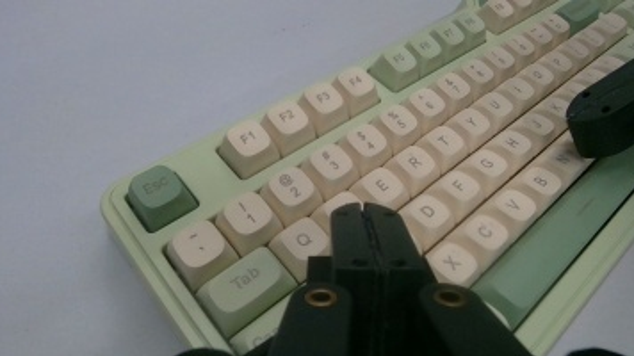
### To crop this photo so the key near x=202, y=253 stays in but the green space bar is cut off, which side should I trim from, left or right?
right

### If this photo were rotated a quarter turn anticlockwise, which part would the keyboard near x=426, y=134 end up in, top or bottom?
top

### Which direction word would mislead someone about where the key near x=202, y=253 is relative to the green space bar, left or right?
right

